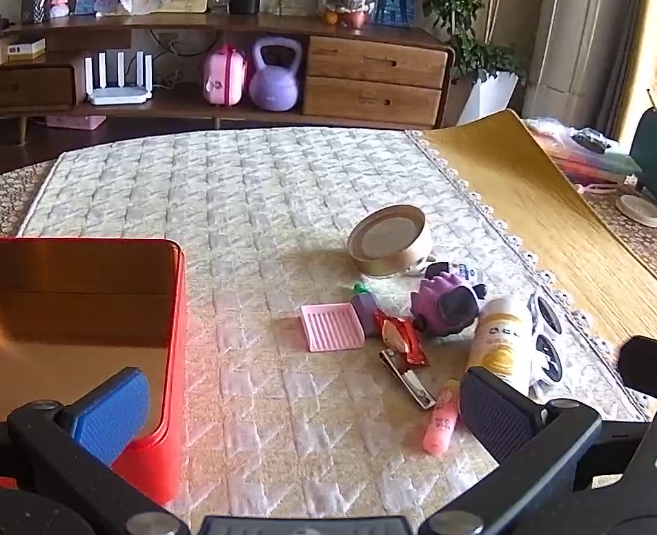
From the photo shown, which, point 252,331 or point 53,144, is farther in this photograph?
point 53,144

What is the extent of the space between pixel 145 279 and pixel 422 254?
228mm

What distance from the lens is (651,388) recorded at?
14.7cm

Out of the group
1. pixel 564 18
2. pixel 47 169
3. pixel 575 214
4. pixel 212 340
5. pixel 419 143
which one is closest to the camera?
pixel 212 340

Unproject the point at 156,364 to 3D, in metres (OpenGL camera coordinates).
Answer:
(-0.118, -0.068, -0.340)

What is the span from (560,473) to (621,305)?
48.0cm

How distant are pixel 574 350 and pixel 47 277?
43.8 centimetres

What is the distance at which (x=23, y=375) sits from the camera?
1.008 feet

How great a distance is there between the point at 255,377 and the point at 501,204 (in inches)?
16.32

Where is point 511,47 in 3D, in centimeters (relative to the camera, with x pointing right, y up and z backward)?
(72.4, 84.8, -179.9)

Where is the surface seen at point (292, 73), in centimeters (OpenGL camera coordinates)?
(-12.1, 67.5, -171.7)

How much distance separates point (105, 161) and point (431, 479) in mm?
527

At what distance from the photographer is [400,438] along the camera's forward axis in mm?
316

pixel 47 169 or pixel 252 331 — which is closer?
pixel 252 331

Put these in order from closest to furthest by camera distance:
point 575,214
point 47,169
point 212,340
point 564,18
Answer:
point 212,340
point 47,169
point 575,214
point 564,18

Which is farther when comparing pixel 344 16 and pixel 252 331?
pixel 344 16

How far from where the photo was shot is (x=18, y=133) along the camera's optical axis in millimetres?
1694

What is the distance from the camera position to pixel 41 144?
5.683ft

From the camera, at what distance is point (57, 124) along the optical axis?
1840 millimetres

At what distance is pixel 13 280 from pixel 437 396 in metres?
0.335

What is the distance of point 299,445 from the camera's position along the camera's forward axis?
305mm

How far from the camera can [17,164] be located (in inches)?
62.95

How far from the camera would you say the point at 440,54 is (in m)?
1.688
